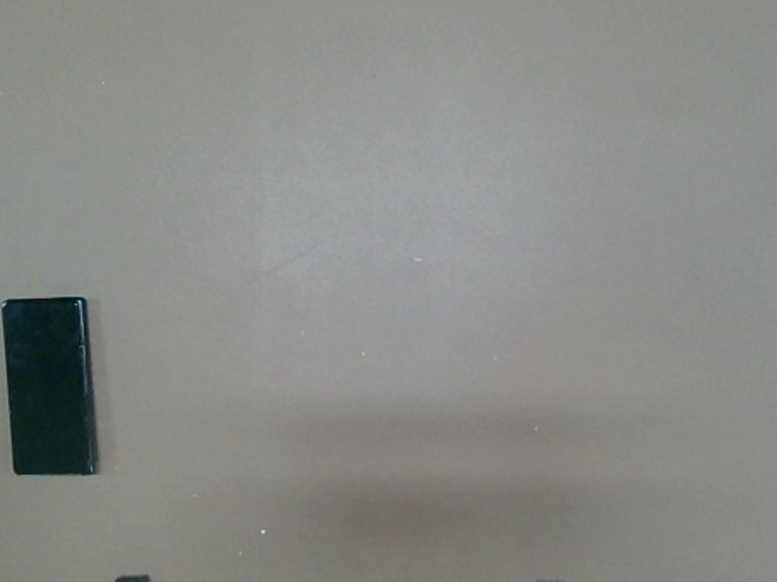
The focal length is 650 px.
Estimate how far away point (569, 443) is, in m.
0.565
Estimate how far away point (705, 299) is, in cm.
55.0
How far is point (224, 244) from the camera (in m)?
0.557
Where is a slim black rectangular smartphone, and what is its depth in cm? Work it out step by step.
Pixel: (47, 361)
Edge pixels: (43, 299), (55, 473)
Size in the image = √((55 - 43)² + (473 - 299)²) = 174 px
Actual size ≈ 15.4 cm
Depth = focal length × actual size / size in the image = 650 × 15.4 / 174 = 57.5 cm
